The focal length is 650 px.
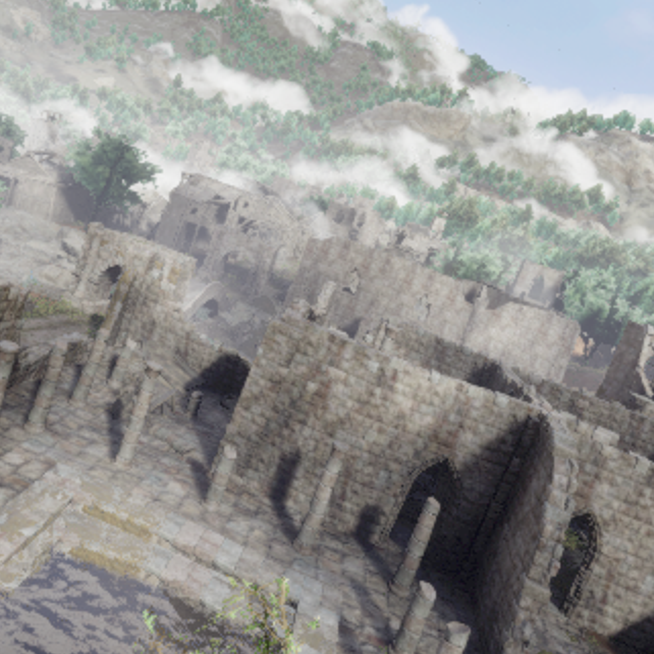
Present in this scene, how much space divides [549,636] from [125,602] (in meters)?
14.7

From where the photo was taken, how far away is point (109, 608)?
56.0 feet

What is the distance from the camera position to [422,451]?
25.0 meters

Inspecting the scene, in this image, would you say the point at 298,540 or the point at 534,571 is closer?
the point at 534,571

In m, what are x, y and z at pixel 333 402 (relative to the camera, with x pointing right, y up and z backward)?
(0.17, -2.76, -25.04)

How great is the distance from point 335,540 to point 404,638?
5.90 m

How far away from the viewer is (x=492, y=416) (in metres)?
24.6

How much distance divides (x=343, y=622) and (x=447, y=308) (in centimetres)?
5487

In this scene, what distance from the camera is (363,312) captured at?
243ft

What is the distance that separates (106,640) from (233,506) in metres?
8.25

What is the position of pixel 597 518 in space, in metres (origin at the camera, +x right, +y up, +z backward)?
(9.63, -6.74, -24.71)

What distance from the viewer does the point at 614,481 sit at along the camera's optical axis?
80.3ft

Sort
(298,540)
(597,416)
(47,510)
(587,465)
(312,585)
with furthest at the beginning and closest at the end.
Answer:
(597,416) → (587,465) → (298,540) → (312,585) → (47,510)

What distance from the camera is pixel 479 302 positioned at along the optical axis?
71193mm

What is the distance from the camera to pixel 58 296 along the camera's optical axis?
46305 mm

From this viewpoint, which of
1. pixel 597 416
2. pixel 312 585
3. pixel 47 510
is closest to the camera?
pixel 47 510

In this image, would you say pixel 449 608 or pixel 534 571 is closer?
pixel 534 571

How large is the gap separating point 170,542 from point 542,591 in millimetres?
10902

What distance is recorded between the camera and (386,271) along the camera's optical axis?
73.2 meters

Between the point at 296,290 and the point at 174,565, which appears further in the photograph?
the point at 296,290

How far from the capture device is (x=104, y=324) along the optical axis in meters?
33.9

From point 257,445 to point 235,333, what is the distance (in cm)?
4049

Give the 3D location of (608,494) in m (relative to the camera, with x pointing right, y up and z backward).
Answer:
(9.95, -5.84, -24.54)
